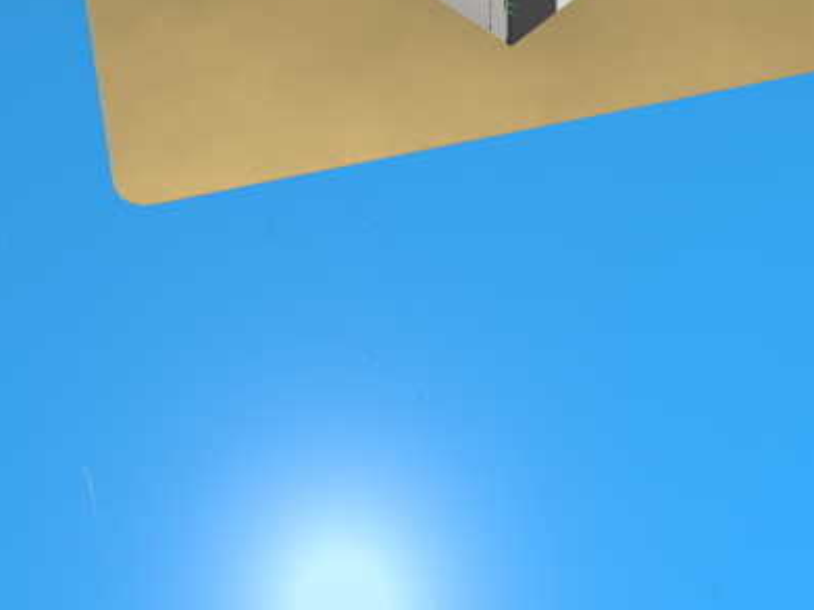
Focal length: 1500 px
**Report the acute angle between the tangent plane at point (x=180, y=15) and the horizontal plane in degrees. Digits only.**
0

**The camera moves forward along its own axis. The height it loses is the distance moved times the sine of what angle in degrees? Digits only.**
55

